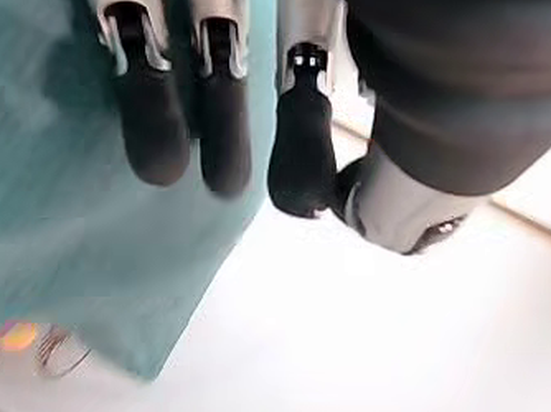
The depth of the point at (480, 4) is 5.6 cm.
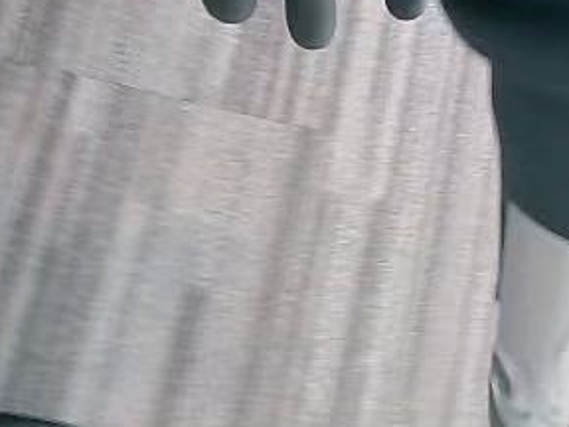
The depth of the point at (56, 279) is 56.6 cm.
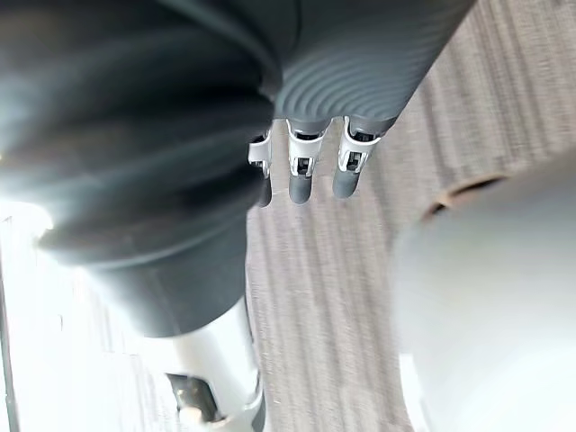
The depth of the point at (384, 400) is 53.4 cm.
